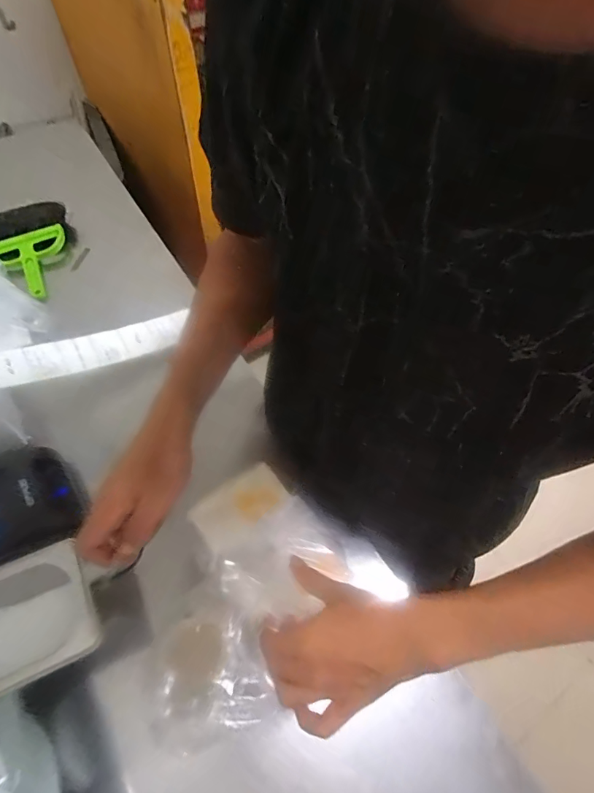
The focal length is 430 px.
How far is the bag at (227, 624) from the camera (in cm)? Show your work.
Endpoints: (297, 496), (162, 738)
Real size ~ 28.3 cm
Size in the image = sqrt((297 - 162)**2 + (738 - 496)**2) = 277 px
Depth = focal length * real size / size in the image = 430 * 28.3 / 277 = 43.9 cm
